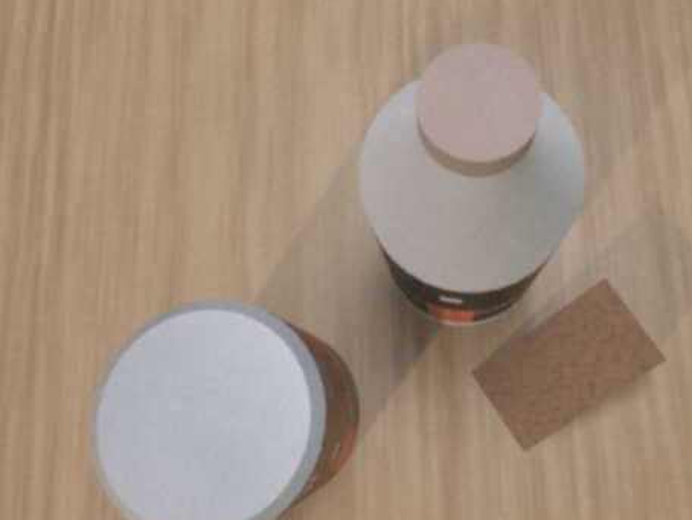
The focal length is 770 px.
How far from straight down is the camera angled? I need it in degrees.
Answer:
approximately 13 deg
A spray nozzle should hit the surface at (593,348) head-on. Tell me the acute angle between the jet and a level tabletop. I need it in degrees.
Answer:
approximately 65 deg
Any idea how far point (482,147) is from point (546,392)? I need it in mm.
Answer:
approximately 187 millimetres
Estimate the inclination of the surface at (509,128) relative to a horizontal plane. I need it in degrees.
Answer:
approximately 0 deg
